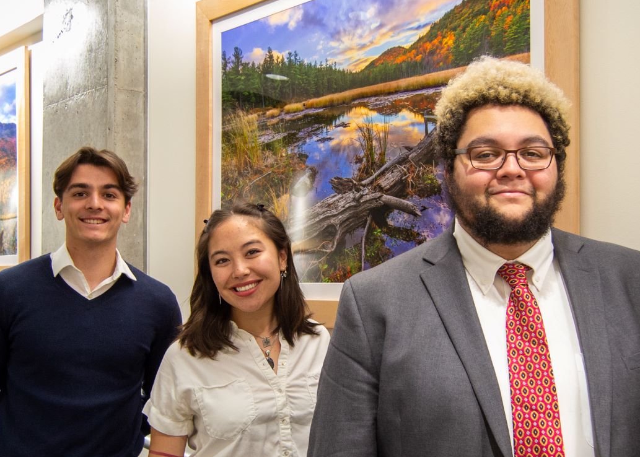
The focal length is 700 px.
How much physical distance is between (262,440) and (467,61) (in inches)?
49.2

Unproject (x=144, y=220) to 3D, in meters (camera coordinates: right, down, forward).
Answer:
(-0.84, -0.03, 3.43)

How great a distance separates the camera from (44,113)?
393cm

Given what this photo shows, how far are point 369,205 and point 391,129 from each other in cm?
26

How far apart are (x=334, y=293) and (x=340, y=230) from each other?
0.23 m

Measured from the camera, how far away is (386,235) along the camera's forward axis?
7.61 ft

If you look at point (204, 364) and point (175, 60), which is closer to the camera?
point (204, 364)

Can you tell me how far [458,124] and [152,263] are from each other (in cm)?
217

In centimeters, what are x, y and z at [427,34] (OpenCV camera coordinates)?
(34, -61, 224)

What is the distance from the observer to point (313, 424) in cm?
150

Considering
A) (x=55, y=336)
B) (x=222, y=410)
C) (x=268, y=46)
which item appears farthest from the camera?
(x=268, y=46)

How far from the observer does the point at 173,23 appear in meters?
3.34

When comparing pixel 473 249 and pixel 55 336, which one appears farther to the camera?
pixel 55 336

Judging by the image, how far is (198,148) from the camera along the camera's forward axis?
121 inches

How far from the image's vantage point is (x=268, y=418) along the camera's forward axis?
1865mm

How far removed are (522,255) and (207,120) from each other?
187 cm

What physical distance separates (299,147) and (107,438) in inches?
48.7

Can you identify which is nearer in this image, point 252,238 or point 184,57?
point 252,238

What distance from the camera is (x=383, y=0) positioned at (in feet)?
7.85

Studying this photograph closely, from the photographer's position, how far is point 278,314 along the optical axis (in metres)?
2.03

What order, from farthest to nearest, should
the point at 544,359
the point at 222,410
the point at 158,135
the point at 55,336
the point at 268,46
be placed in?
the point at 158,135 > the point at 268,46 > the point at 55,336 > the point at 222,410 > the point at 544,359

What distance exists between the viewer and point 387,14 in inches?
93.5

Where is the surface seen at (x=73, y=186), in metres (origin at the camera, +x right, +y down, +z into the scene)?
(-0.84, -0.14, 2.46)
